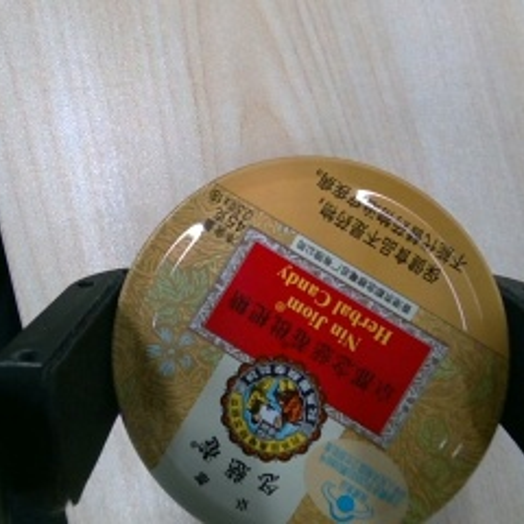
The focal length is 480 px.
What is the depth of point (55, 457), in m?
0.07
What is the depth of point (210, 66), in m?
0.12
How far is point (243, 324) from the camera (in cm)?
7.9
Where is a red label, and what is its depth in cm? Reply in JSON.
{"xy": [282, 315], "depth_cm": 7.9}
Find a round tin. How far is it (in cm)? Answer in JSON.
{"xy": [308, 356], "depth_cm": 7.8}
